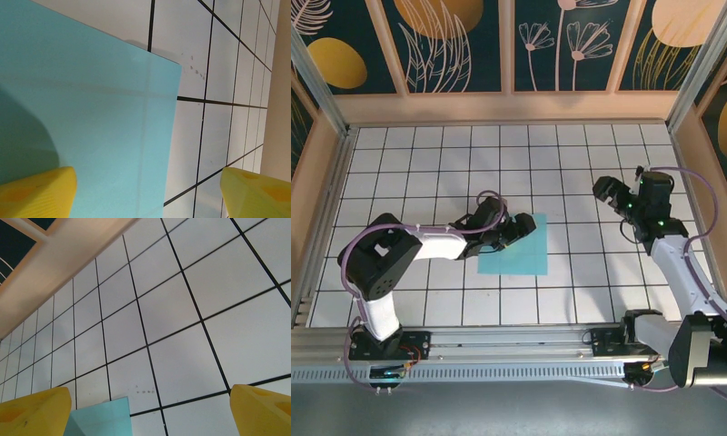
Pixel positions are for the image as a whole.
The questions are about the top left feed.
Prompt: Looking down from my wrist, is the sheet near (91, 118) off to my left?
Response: Yes.

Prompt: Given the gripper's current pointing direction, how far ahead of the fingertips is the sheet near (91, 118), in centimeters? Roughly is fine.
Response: Approximately 2 centimeters.

